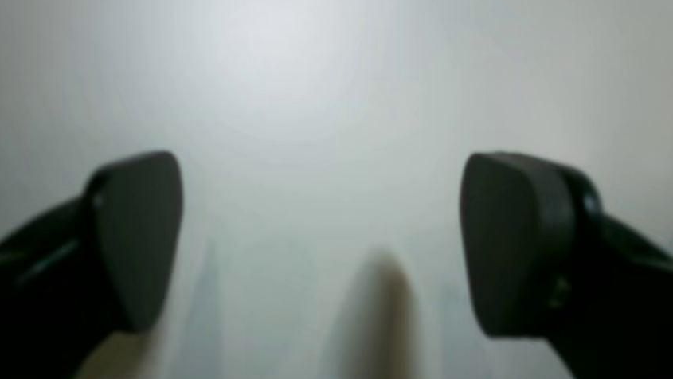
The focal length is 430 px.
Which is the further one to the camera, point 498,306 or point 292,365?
point 292,365

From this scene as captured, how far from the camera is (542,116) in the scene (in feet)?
0.578

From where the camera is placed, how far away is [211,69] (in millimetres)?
143

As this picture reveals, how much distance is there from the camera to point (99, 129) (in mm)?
131

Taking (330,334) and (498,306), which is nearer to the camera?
(498,306)

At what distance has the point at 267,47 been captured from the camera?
0.488ft

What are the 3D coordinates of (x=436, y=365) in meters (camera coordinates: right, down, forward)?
(0.035, 0.062, 0.150)

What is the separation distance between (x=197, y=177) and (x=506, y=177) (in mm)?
96

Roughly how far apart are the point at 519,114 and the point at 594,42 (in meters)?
0.052

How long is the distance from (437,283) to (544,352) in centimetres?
5.1

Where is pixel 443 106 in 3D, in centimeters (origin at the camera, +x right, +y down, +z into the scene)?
(4.0, -3.1, 16.4)

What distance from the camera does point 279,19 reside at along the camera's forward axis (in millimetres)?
151

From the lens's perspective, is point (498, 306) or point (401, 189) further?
point (401, 189)

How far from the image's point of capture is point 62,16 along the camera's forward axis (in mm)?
132

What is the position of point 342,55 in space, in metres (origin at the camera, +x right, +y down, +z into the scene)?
(0.002, -0.047, 0.156)

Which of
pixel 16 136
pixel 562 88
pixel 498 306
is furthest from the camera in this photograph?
pixel 562 88

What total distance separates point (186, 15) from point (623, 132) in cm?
17.9

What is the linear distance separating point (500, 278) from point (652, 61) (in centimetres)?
17.7

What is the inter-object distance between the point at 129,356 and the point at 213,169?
0.202 feet

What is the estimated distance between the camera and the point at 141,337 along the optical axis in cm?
12.7

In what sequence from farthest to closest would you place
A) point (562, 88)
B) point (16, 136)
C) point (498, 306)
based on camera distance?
point (562, 88), point (16, 136), point (498, 306)

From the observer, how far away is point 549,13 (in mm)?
184

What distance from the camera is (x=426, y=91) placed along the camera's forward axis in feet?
0.535
